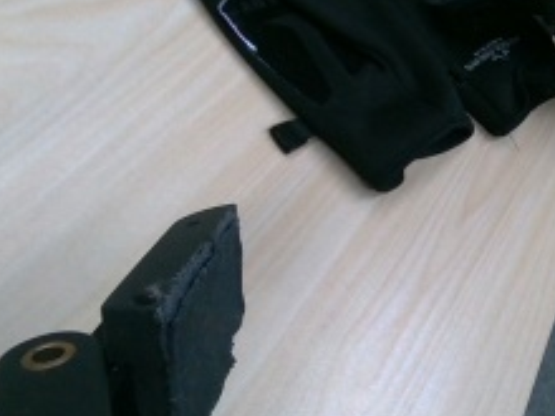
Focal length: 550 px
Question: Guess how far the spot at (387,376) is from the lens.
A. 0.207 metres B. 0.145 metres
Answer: A.

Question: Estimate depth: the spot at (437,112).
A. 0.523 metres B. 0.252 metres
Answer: B.

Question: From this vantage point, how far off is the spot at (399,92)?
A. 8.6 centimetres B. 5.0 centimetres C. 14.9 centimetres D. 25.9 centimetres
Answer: D.

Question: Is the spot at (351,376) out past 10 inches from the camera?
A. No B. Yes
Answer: A.

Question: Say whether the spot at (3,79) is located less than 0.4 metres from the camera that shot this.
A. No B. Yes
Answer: B.

